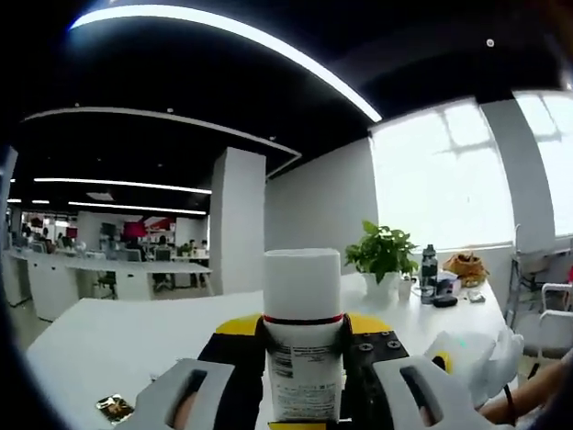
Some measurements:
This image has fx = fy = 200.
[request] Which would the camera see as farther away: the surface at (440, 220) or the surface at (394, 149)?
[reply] the surface at (394, 149)
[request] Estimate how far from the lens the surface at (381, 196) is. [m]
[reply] 2.3 metres
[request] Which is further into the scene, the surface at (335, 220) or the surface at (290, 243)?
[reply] the surface at (290, 243)
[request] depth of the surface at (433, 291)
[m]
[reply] 0.6 metres
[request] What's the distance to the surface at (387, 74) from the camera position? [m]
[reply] 1.6 metres
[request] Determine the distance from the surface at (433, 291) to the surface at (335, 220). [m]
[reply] 2.2 metres
